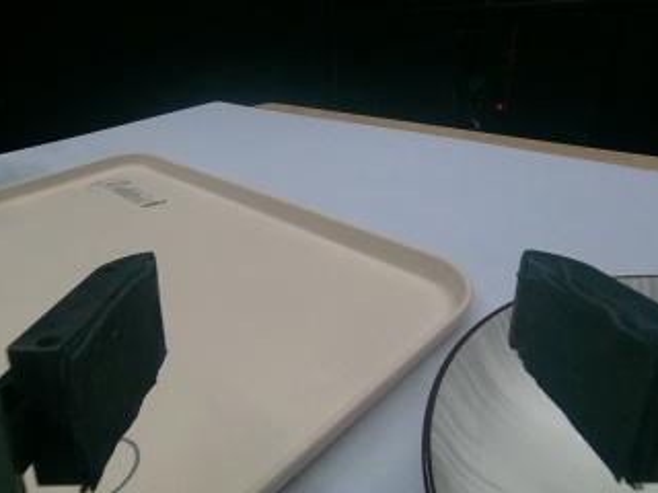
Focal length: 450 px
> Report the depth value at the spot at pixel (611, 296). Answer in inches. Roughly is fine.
3
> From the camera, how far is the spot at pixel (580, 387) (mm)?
81
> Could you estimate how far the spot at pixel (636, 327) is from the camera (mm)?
70
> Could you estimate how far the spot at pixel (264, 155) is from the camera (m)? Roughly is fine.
0.44
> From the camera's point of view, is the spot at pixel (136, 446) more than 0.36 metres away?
no
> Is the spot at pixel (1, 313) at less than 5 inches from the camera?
no
